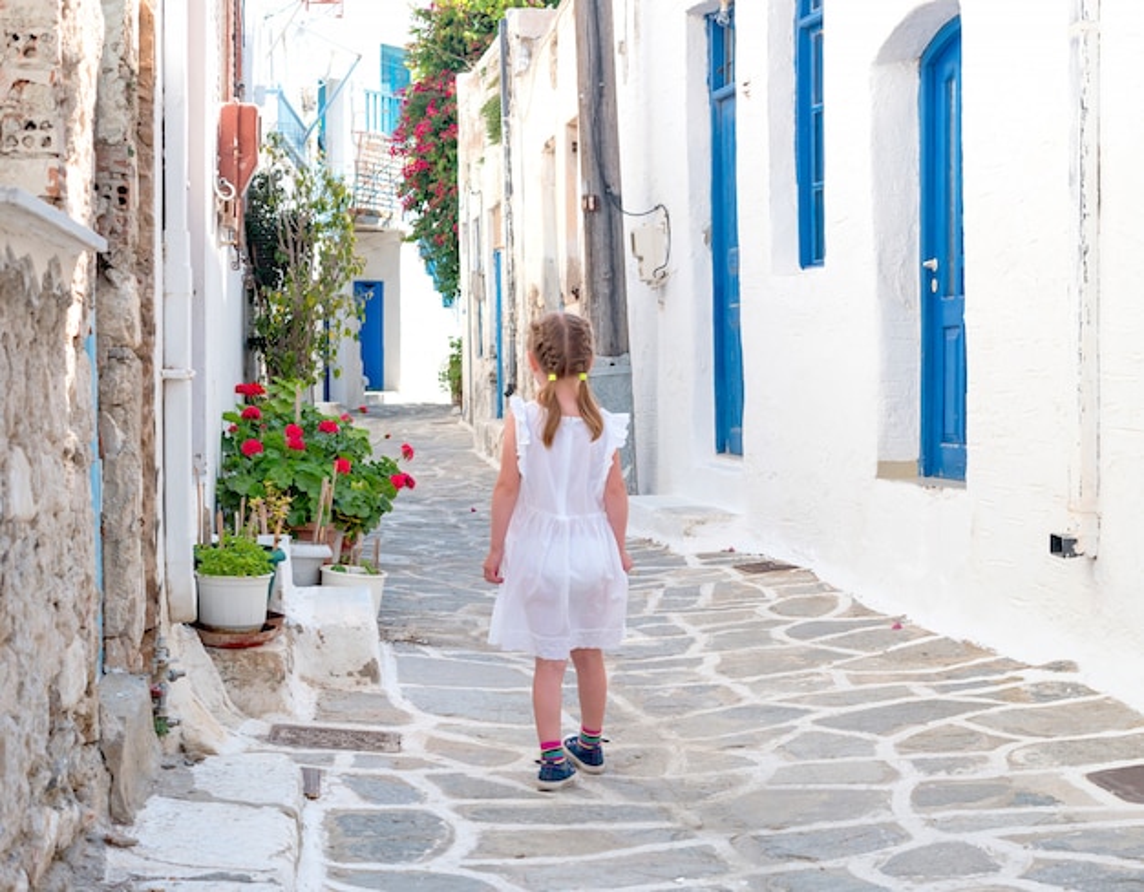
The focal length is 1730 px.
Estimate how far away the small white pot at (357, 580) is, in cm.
745.7
